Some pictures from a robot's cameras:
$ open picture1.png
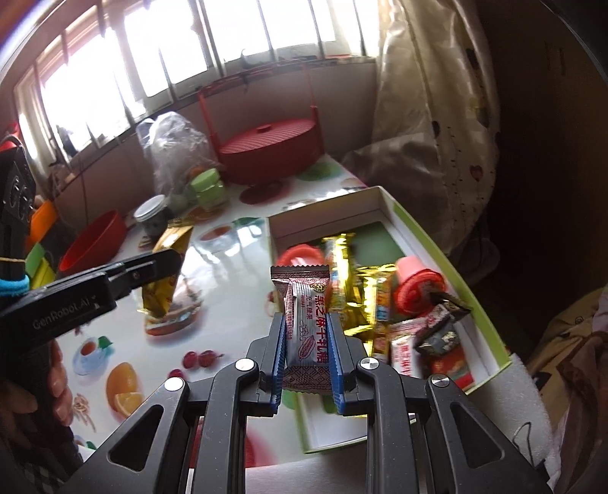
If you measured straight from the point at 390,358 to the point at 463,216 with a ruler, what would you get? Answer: It's about 46.5cm.
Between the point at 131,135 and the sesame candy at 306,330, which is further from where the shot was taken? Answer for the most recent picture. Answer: It would be the point at 131,135.
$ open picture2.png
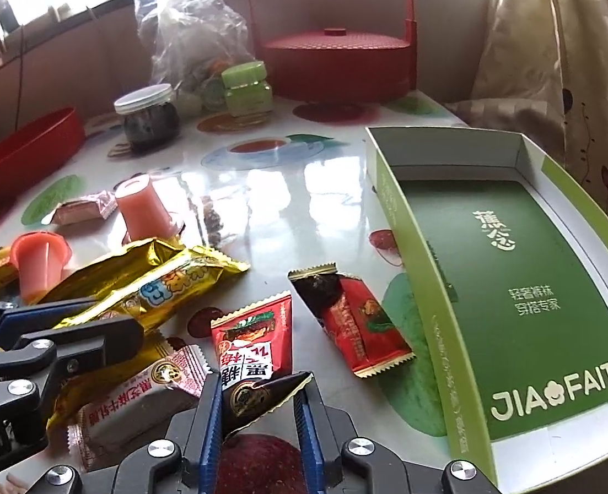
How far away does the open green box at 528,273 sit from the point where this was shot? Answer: About 17.0cm from the camera.
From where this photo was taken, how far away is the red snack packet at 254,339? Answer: The camera is 12.0cm from the red snack packet at 254,339.
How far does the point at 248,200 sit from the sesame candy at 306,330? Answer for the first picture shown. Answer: Estimated: 32.6cm.
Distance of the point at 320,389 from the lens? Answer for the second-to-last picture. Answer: I'd estimate 9.8cm.
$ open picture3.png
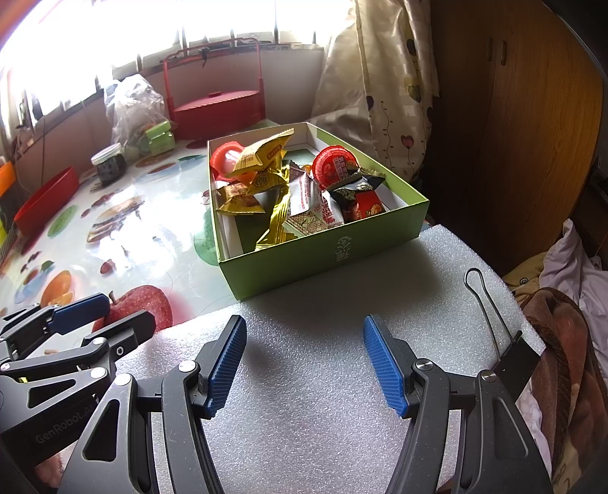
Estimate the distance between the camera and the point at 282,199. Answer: Somewhere near 17.7cm.
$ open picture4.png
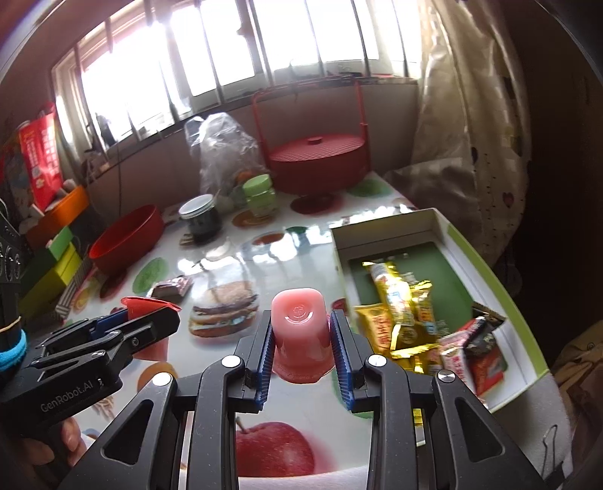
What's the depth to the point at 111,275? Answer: I'd say 38.0cm.
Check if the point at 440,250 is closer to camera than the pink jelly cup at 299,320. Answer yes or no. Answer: no
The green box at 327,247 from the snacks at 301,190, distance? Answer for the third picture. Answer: I'd say 4.6cm.
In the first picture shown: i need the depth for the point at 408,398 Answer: Estimated at 6.3cm.
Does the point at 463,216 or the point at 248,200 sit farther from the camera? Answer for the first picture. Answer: Farther: the point at 463,216
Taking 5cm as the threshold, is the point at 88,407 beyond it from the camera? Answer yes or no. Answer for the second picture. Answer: yes
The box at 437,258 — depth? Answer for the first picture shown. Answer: I'd estimate 18.4cm.
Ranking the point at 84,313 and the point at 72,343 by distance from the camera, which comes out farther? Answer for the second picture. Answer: The point at 84,313 sits farther back.
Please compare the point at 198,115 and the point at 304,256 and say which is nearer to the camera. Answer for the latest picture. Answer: The point at 304,256 is closer.
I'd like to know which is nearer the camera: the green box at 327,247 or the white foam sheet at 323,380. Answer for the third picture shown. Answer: The white foam sheet.
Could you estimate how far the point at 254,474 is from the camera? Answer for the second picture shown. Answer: Roughly 10.6cm.
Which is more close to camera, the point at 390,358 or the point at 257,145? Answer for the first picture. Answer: It looks like the point at 390,358 is nearer.
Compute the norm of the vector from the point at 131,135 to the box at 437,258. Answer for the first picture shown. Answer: Approximately 72.2cm.
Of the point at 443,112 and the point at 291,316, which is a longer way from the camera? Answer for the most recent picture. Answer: The point at 443,112, it's more distant.
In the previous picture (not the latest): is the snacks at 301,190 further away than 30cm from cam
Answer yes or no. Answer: no
